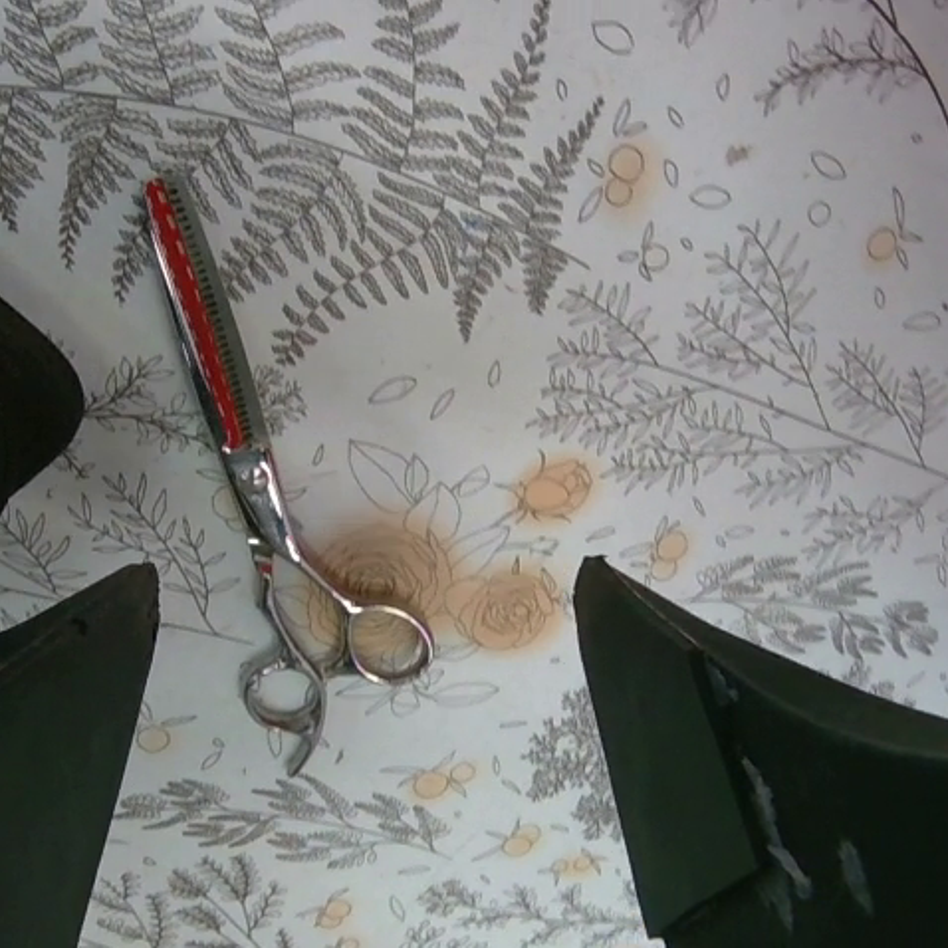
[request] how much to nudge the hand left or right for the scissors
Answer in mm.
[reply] 37 left
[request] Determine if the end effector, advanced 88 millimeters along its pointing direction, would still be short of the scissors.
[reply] No
